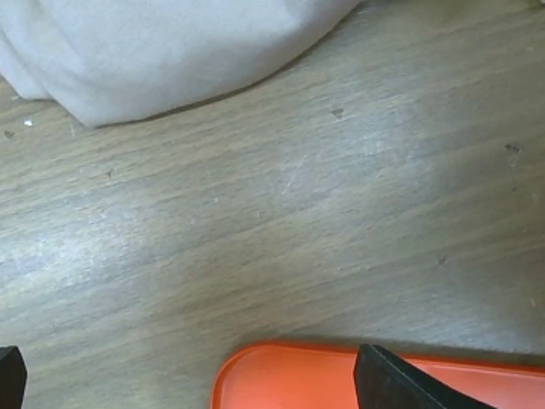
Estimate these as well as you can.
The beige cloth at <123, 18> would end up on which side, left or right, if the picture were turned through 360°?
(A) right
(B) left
B

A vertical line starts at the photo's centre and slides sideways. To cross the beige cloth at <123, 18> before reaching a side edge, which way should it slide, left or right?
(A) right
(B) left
B

